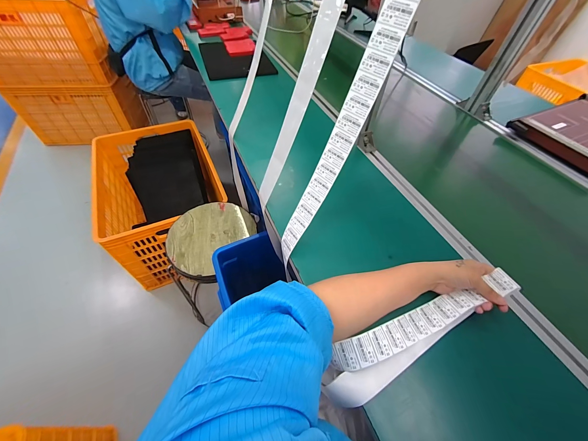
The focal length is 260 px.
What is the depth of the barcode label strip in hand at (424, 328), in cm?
37.9
